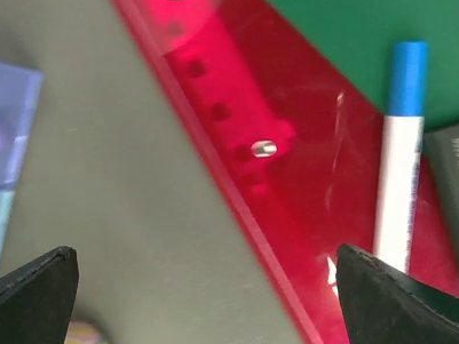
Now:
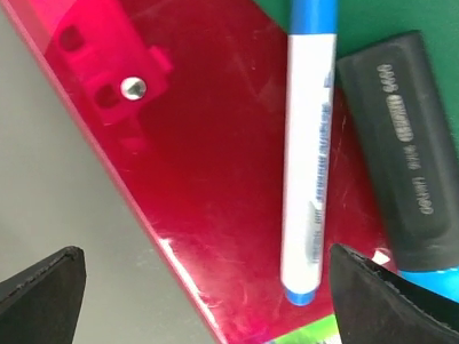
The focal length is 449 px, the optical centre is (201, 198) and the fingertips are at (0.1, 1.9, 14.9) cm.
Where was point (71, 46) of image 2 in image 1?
[220, 117]
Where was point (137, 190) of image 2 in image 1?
[260, 224]
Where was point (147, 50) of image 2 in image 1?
[277, 122]
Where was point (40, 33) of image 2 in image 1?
[197, 107]
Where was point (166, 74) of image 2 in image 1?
[290, 139]
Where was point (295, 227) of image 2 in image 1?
[386, 254]
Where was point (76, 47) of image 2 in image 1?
[223, 118]
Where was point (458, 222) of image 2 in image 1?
out of view
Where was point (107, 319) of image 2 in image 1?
[213, 332]
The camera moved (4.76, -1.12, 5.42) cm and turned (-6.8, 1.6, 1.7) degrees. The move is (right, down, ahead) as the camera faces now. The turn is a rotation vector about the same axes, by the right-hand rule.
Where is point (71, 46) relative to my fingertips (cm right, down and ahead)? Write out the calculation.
Match in image 1: (220, 117)
Lens distortion: small
With the camera's turn undone = (220, 117) rotated by (6.8, -1.6, -1.7) degrees = (205, 60)
Parallax in x = 205 - 71 = 134 px
Pixels from centre = 205 - 201 = 4 px
Depth = (focal length * move right - pixels from centre * move ahead) / parallax = (449 * 4.76 - 4 * 5.42) / 134 = (2137.24 - 21.68) / 134 = 2115.56 / 134 = 15.8 cm
Right of the camera = (x - centre x) * depth / focal length = (71 - 201) * 15.8 / 449 = -4.6 cm
Down from the camera = (y - centre y) * depth / focal length = (46 - 198) * 15.8 / 449 = -5.3 cm
Offset = (right, down, depth) - fingertips = (-4.6, -5.3, 15.8) - (0.1, 1.9, 14.9) = (-4.7, -7.2, 0.9) cm
Is that point where the fingertips would close? no
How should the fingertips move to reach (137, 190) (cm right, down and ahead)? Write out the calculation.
Match in image 1: (260, 224)
Lens distortion: small
With the camera's turn undone = (260, 224) rotated by (6.8, -1.6, -1.7) degrees = (247, 169)
Parallax in x = 247 - 137 = 110 px
Pixels from centre = 247 - 201 = 46 px
Depth = (focal length * move right - pixels from centre * move ahead) / parallax = (449 * 4.76 - 46 * 5.42) / 110 = (2137.24 - 249.32) / 110 = 1887.92 / 110 = 17.2 cm
Right of the camera = (x - centre x) * depth / focal length = (137 - 201) * 17.2 / 449 = -2.5 cm
Down from the camera = (y - centre y) * depth / focal length = (190 - 198) * 17.2 / 449 = -0.3 cm
Offset = (right, down, depth) - fingertips = (-2.5, -0.3, 17.2) - (0.1, 1.9, 14.9) = (-2.6, -2.2, 2.3) cm
Is that point where the fingertips would close? no
